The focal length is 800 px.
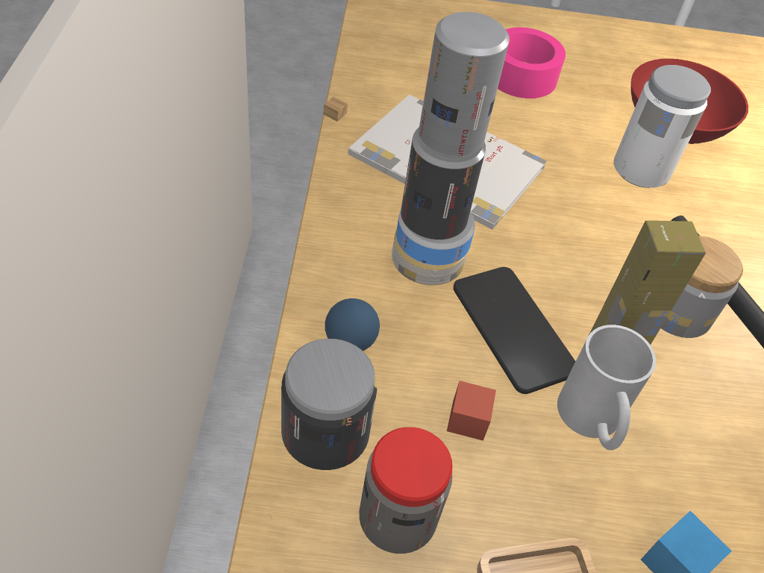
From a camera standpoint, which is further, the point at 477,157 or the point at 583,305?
the point at 583,305

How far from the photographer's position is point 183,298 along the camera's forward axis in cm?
119.5

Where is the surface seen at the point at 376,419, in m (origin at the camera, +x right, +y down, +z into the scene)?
(-0.006, 0.132, 0.792)

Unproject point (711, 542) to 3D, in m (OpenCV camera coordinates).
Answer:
(0.285, 0.221, 0.694)

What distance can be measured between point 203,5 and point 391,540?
0.766m

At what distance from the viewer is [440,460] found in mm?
649

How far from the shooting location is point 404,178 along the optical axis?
1010 millimetres

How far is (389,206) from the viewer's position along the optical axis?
987 mm

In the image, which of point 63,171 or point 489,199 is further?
point 489,199

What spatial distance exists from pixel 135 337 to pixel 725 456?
26.33 inches

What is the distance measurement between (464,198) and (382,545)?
13.65 inches

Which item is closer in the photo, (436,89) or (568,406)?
(436,89)

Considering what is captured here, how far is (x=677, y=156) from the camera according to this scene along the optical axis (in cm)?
101.4

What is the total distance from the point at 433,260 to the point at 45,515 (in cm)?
45.8

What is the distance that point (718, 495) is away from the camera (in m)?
0.775

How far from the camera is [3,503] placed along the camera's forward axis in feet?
2.110

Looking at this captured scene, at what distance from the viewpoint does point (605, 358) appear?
80.5 centimetres
